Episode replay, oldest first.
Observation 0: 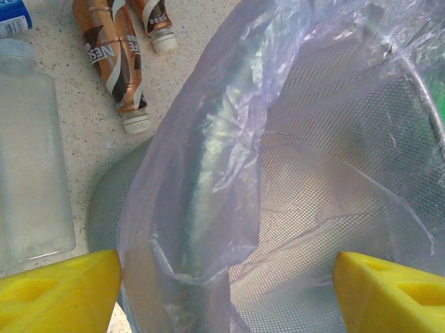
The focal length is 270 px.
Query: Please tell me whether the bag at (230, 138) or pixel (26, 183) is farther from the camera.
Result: Farther: pixel (26, 183)
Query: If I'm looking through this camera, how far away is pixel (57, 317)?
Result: Maybe 6.1 centimeters.
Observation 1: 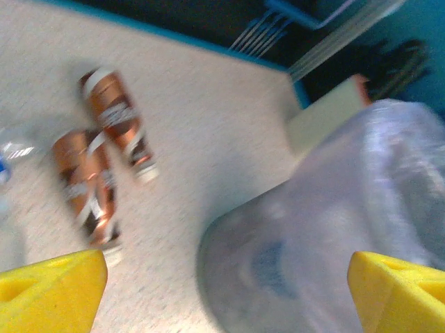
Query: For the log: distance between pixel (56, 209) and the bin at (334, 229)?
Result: Roughly 30.6 centimeters in a straight line.
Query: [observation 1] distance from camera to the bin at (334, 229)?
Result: Maybe 21.7 centimeters.
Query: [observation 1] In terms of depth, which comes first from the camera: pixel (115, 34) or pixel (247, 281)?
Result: The nearer one is pixel (247, 281).
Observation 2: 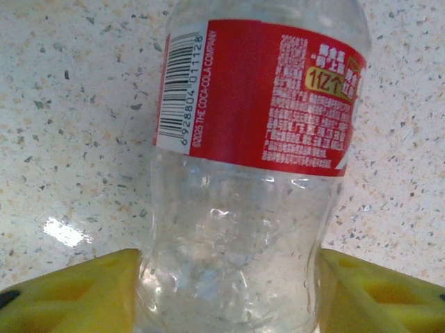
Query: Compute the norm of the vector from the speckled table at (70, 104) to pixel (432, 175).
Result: It comes to 17.9 centimeters.
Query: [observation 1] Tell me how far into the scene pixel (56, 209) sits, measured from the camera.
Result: It's roughly 32.1 centimeters from the lens.
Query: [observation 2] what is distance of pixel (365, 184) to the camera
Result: That's 13.6 centimeters.
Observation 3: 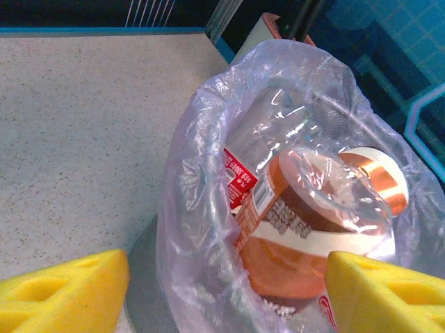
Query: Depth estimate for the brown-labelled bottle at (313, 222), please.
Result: I'd estimate 10.3 centimeters.
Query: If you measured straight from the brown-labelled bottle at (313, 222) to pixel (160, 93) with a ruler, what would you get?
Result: Roughly 50.3 centimeters in a straight line.
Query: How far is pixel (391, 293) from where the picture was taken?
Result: Estimated at 6.2 centimeters.
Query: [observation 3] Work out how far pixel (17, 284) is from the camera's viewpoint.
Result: It's roughly 6.7 centimeters from the lens.
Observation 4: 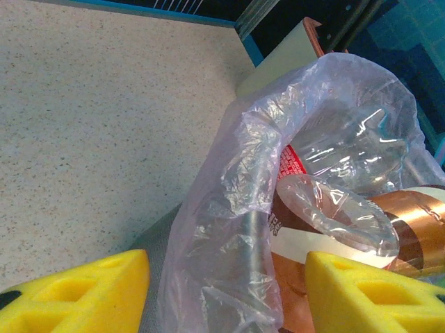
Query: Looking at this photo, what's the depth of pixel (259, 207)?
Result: Somewhere near 9.7 centimeters.
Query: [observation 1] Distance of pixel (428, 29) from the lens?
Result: About 63.3 centimeters.
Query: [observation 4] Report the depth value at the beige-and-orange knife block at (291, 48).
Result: Maybe 47.3 centimeters.
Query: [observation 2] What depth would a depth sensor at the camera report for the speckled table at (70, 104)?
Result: 10.6 centimeters, roughly.
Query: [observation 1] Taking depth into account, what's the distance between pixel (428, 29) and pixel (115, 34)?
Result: Looks like 70.0 centimeters.
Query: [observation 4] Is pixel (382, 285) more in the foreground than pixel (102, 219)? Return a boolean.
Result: True
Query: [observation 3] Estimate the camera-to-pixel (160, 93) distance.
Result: Roughly 54.8 centimeters.
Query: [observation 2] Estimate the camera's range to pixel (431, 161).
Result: 14.2 centimeters, roughly.
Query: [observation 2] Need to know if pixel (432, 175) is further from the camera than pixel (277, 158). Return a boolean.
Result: True
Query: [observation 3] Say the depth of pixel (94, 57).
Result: 50.3 centimeters.
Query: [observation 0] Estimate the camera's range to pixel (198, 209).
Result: Approximately 6.9 centimeters.
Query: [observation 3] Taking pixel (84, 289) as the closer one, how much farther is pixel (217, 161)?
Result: Around 6.9 centimeters deeper.
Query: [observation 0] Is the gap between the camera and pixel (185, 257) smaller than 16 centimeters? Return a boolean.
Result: True
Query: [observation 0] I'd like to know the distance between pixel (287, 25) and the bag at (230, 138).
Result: Just about 4.3 centimeters.
